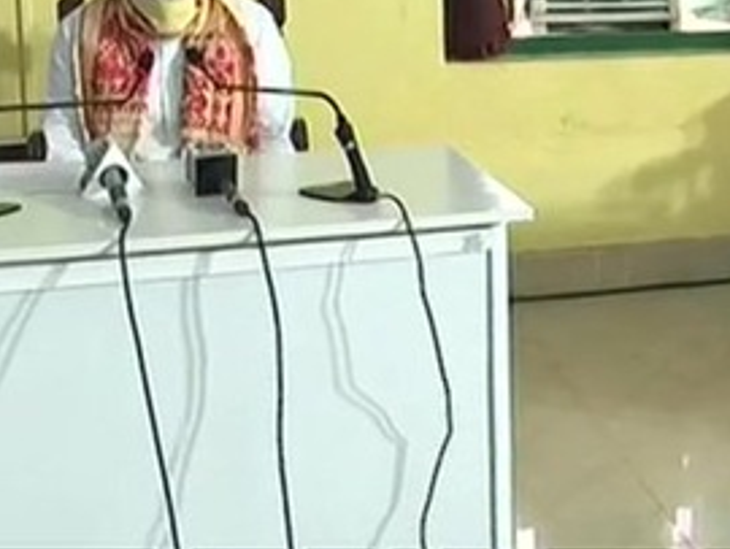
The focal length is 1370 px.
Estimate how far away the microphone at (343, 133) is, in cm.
201.0
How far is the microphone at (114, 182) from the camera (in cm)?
199.8
